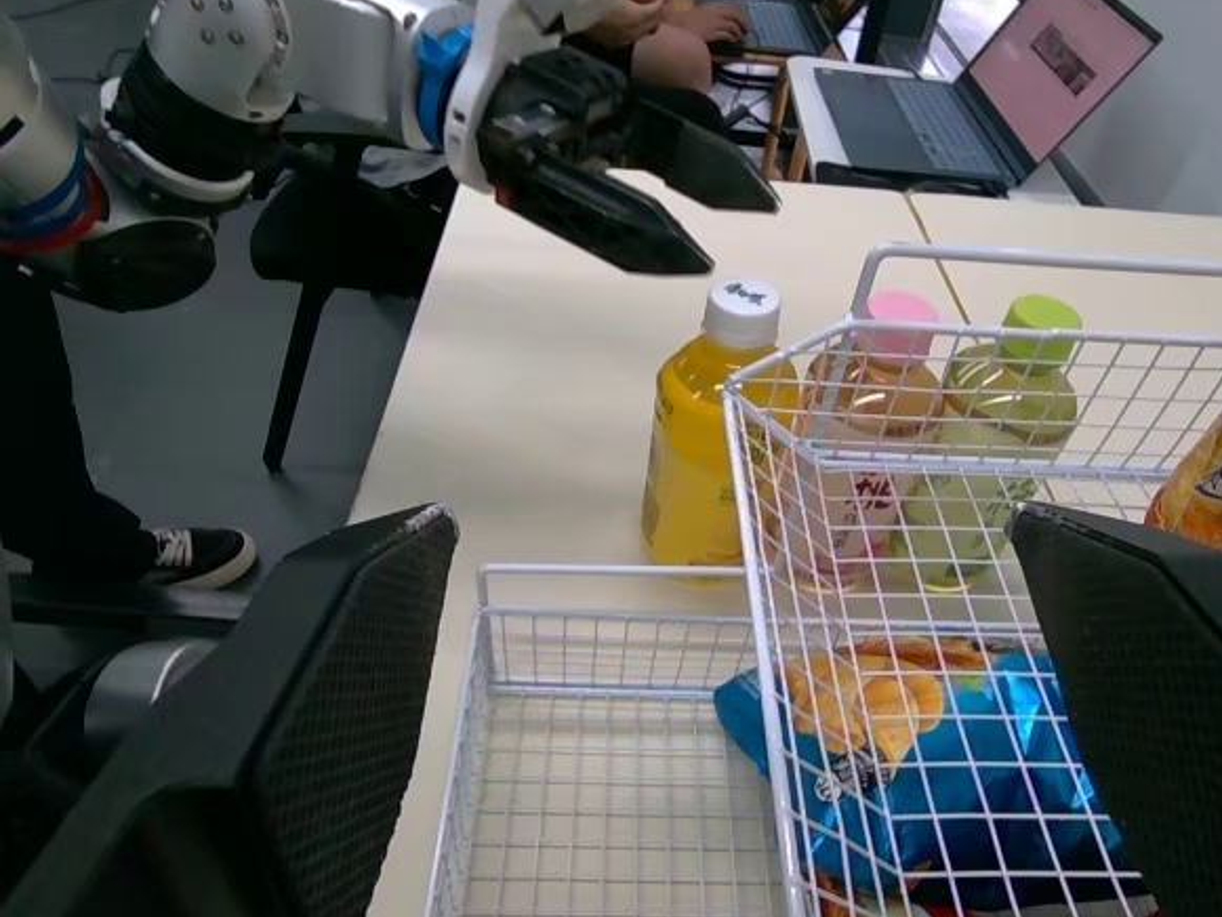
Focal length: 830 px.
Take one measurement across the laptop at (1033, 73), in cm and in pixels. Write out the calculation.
Real span ~ 41.5 cm
Opposite edges: (850, 159), (1144, 22)
Span in the image = sqrt((1144 - 850)**2 + (159 - 22)**2) = 324 px
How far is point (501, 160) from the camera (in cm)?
32.6
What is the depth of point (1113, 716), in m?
0.080
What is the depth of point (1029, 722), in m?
0.272
